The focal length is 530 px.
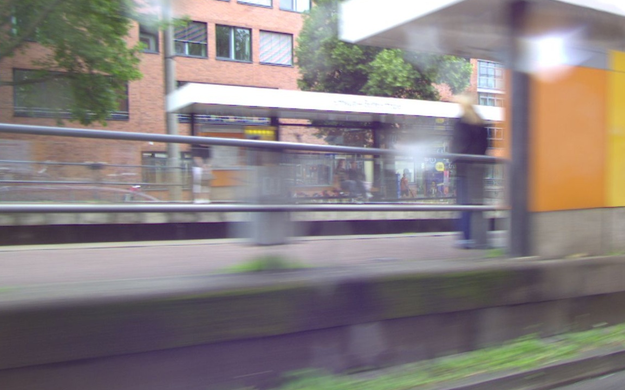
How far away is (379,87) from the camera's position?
2045 centimetres

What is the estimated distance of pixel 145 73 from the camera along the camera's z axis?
28.4 metres

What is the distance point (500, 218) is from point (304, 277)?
84.6 inches

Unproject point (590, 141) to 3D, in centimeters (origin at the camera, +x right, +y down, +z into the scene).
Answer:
(281, -51, 536)

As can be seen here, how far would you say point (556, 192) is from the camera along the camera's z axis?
5161 millimetres

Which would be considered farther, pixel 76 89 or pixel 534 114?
pixel 76 89

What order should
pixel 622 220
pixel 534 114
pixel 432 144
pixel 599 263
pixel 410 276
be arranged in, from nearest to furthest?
pixel 410 276 → pixel 534 114 → pixel 599 263 → pixel 622 220 → pixel 432 144

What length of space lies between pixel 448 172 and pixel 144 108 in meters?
25.5

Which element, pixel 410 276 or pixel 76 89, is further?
pixel 76 89

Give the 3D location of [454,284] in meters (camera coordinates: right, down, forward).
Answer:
(1.15, 0.70, 4.31)

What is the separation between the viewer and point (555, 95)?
16.6ft

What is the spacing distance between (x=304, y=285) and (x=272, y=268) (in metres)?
0.27

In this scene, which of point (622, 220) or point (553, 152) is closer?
point (553, 152)

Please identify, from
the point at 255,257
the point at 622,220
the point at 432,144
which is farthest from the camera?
the point at 432,144

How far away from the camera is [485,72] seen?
5.25 metres

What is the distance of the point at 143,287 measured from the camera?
12.3 ft

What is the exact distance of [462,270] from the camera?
4685mm

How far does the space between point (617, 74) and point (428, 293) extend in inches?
130

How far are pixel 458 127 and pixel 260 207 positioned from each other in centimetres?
265

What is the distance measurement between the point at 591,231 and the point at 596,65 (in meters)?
1.60

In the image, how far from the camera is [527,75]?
4.96 m

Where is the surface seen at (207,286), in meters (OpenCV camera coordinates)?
(-0.76, 0.64, 3.85)

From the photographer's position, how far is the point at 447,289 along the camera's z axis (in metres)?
4.25
